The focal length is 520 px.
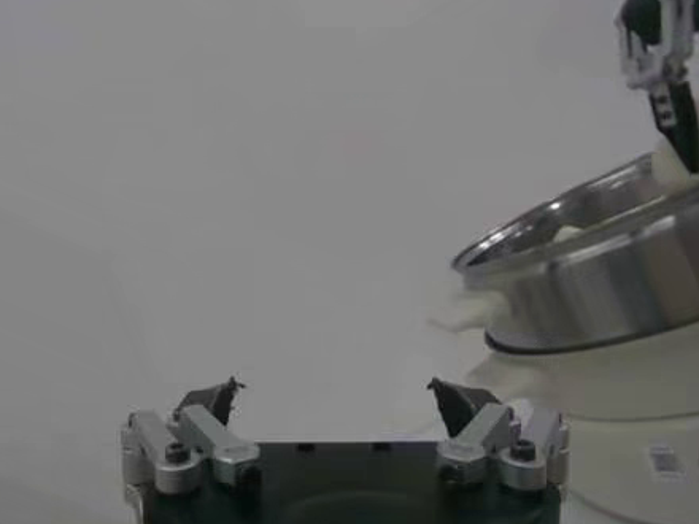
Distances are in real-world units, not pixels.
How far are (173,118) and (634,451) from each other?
23.81 inches

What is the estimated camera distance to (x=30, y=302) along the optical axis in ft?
2.116

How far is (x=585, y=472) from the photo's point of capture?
39.0 cm

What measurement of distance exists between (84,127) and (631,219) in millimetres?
622

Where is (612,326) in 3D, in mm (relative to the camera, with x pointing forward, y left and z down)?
(326, -157, 39)

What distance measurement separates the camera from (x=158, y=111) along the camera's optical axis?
2.169ft

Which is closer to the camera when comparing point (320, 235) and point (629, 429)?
point (629, 429)

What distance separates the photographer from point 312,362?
0.707 metres

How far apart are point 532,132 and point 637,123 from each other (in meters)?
0.156

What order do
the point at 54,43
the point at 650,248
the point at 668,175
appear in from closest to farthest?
1. the point at 650,248
2. the point at 668,175
3. the point at 54,43

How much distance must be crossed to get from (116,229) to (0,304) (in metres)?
0.179

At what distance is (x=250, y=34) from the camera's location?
67.7 centimetres

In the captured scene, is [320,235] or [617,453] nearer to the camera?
[617,453]

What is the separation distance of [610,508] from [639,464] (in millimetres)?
65

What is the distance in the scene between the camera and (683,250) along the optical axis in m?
0.300

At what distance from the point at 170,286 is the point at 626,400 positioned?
532 millimetres

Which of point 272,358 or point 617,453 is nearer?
point 617,453

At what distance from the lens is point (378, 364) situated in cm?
72.0

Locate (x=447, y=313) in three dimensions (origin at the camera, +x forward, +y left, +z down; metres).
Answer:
(0.411, -0.074, 0.040)

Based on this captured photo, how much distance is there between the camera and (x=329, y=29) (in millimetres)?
695

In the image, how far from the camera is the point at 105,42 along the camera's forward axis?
0.645 meters

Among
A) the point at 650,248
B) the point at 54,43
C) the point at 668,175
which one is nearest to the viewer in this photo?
the point at 650,248

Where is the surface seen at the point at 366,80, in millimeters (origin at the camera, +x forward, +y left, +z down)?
(706, -20, -242)
